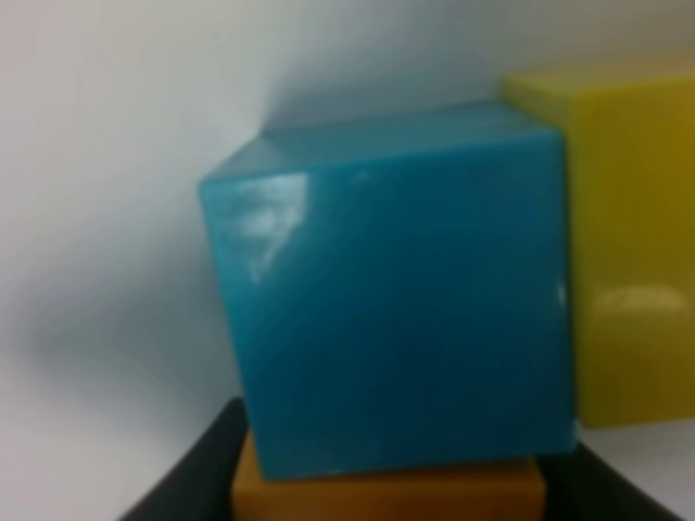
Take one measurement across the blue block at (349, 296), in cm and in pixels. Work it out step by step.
Real span ≈ 3.9 cm
Endpoints: (227, 310), (565, 273)
Span in the image = √((565 − 227)² + (310 − 273)²) = 340 px
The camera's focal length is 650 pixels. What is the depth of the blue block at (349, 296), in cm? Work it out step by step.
Distance = focal length × real span / span in the image = 650 × 3.9 / 340 = 7.5 cm
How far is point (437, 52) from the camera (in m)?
0.104
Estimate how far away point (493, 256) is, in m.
0.074
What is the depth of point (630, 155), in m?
0.071
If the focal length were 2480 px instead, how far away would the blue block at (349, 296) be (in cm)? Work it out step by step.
Distance = focal length × real span / span in the image = 2480 × 3.9 / 340 = 28.4 cm
